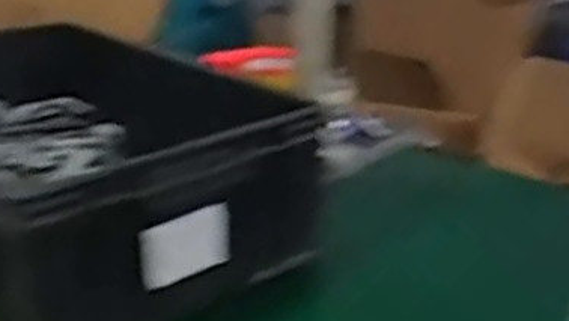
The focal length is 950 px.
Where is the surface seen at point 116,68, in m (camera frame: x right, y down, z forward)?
(-0.197, -0.107, 1.151)

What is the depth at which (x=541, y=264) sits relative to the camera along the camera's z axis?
1143 millimetres

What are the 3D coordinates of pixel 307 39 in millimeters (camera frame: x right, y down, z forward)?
(29, -146, 1170)

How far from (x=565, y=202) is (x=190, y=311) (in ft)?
1.547

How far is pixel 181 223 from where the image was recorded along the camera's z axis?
85.9 centimetres

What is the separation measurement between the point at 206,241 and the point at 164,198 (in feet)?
0.295

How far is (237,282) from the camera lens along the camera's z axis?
97.4cm

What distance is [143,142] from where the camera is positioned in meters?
1.207

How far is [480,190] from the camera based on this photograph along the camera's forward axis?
3.940 feet

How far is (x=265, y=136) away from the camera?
2.980ft

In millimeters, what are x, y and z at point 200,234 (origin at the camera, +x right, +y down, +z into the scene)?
(-77, 69, 884)

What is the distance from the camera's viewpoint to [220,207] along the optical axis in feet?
2.888

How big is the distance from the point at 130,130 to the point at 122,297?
38.3 centimetres

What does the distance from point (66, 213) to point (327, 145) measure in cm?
60.4

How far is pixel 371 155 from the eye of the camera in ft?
4.281

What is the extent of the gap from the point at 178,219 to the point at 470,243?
49.6cm

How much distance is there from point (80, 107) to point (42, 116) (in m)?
0.051

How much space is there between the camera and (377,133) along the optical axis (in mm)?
1347
